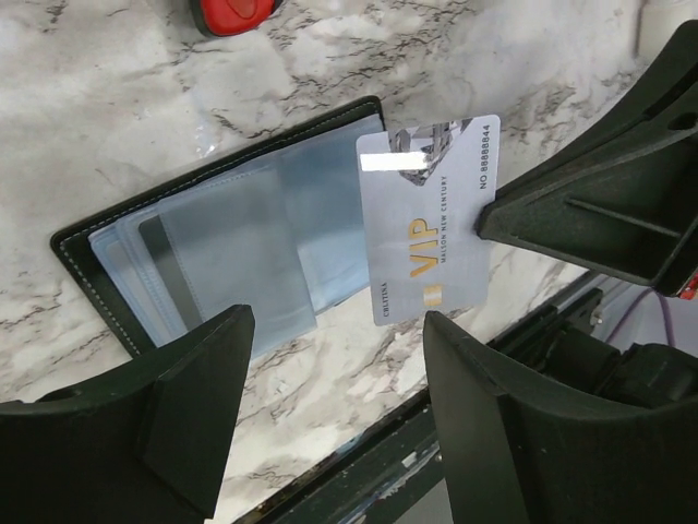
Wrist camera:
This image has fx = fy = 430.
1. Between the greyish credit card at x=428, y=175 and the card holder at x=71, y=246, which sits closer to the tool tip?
The nearer one: the greyish credit card.
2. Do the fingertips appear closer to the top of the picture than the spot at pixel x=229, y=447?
Yes.
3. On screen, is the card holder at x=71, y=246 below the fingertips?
No.
